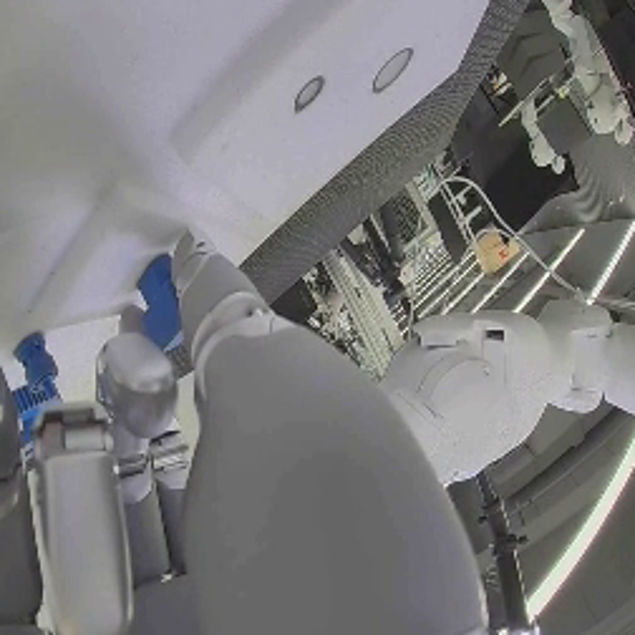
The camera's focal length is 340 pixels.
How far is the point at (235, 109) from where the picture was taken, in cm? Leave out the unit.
9.5
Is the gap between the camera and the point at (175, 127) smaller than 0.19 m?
yes
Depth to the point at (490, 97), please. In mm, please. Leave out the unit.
2655
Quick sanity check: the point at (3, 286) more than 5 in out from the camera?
no
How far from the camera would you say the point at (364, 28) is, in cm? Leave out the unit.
10.4
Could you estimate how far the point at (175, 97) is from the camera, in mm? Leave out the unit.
77
